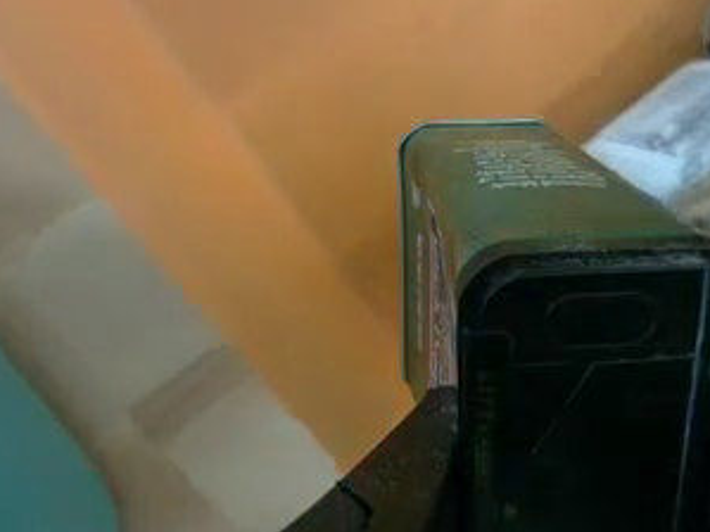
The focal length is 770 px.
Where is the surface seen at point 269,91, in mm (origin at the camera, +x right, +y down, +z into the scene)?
(-18, -39, 179)

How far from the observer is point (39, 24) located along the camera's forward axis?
0.178m

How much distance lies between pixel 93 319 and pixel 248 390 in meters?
0.039

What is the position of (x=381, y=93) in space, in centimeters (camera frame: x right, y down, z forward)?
(0.7, -3.9, 17.8)

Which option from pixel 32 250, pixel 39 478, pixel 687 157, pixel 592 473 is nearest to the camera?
pixel 592 473

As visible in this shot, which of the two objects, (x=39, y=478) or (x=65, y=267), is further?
(x=65, y=267)

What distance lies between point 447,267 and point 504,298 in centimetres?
1.4

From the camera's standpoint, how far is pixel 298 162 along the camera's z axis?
0.600ft

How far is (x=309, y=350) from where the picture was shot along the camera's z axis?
0.193 meters

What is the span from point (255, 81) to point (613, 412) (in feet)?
0.412

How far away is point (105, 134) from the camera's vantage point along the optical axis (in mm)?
183

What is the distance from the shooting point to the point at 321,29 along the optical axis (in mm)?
176

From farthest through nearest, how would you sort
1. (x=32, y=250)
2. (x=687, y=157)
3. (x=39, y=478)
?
(x=32, y=250), (x=39, y=478), (x=687, y=157)

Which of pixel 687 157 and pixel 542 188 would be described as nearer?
pixel 542 188

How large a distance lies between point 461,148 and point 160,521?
134 millimetres

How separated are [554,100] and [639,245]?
11.0 centimetres

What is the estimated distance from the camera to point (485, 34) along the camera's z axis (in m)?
0.174

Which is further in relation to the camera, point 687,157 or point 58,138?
point 58,138

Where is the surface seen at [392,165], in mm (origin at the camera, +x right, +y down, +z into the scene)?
(10, -24, 182)

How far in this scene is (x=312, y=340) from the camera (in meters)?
0.193

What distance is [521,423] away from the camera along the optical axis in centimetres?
7.9

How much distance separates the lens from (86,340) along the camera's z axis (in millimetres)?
195

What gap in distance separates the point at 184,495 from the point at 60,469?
35 mm
